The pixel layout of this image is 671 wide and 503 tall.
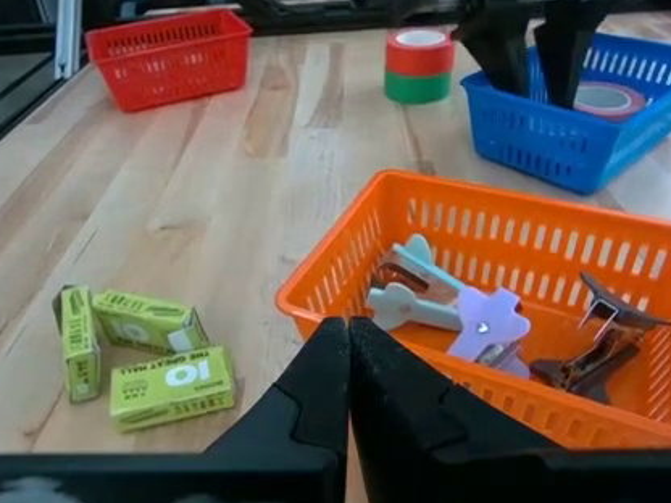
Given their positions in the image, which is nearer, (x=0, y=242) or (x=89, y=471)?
(x=89, y=471)

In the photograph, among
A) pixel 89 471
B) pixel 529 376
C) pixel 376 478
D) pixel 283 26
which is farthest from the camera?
pixel 283 26

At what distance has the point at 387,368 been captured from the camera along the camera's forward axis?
0.083 m

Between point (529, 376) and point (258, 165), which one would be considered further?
point (258, 165)

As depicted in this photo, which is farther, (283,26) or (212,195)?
(283,26)

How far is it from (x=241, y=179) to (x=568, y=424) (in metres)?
0.286

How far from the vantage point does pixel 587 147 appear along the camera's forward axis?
1.068 feet

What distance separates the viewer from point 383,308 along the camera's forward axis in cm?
25.1

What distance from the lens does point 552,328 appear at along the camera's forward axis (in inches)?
10.15

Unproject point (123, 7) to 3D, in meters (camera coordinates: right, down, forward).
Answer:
(-0.294, -0.339, 0.714)

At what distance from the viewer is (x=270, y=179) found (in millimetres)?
388

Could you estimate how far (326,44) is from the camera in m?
0.636

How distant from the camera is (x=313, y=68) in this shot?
0.568 m

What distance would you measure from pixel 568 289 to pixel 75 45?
0.620 m

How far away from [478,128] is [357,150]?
92 mm

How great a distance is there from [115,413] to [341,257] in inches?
4.65

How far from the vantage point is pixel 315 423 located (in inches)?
2.54

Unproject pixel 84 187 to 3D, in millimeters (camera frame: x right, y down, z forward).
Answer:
(-193, -49, 395)

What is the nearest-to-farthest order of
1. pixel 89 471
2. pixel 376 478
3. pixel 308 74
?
pixel 89 471 < pixel 376 478 < pixel 308 74

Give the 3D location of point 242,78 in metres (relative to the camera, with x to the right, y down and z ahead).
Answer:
(-0.094, -0.175, 0.530)

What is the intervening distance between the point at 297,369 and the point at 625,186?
1.132 feet

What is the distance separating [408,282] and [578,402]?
0.364 feet

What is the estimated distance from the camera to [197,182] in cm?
39.0
